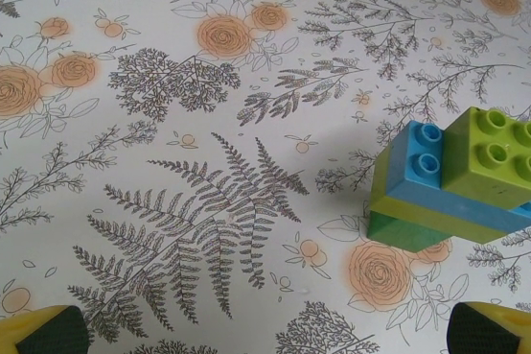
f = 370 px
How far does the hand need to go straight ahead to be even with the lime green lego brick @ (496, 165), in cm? approx. 5.9 cm
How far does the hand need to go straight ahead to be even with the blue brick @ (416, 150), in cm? approx. 8.4 cm
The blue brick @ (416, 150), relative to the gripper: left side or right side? right
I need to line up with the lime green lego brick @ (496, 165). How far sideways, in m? right by 0.087 m
